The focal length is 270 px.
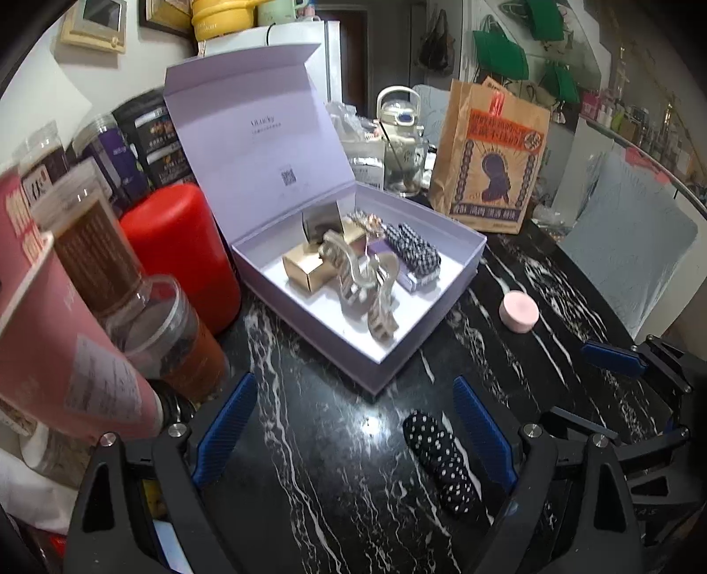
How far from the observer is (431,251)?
30.1cm

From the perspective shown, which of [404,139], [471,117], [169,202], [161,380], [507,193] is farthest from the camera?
[404,139]

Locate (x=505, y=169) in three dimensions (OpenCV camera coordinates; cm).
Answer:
(22.8, -19.2, 32.3)

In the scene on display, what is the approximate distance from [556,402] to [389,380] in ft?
0.62

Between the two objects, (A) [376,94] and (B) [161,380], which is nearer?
(B) [161,380]

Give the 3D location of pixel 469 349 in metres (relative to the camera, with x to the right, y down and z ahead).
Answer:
(0.123, 0.053, 0.264)

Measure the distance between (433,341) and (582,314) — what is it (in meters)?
0.25

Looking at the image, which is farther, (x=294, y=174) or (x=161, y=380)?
(x=294, y=174)

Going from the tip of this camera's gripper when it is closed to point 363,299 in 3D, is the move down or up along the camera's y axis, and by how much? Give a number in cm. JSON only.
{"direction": "up", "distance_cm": 3.5}

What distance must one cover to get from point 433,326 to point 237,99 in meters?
0.37

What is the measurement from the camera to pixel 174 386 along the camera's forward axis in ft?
0.57

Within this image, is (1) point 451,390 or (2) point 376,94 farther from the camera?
(2) point 376,94

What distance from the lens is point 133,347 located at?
0.14 meters

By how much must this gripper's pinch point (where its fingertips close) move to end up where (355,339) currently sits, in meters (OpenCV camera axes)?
(0.004, 0.006, 0.144)

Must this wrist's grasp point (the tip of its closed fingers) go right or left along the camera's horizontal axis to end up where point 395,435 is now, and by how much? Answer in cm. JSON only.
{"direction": "right", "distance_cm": 3.7}

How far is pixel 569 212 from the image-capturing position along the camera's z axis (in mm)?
1254

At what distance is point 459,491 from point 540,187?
212.6 cm

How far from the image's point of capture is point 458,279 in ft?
0.88

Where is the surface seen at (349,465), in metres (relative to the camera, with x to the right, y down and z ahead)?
(-0.003, 0.137, 0.193)

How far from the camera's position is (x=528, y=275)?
1.111 feet

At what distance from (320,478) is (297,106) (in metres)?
0.44

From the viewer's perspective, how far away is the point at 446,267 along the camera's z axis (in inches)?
13.44

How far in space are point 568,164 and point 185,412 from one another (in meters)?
2.05

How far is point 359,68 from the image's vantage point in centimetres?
265.2

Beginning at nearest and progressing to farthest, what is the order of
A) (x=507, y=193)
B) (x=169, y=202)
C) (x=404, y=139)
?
(x=169, y=202) → (x=507, y=193) → (x=404, y=139)

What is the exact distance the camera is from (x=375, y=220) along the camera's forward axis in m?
0.36

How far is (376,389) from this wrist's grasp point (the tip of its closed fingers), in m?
0.11
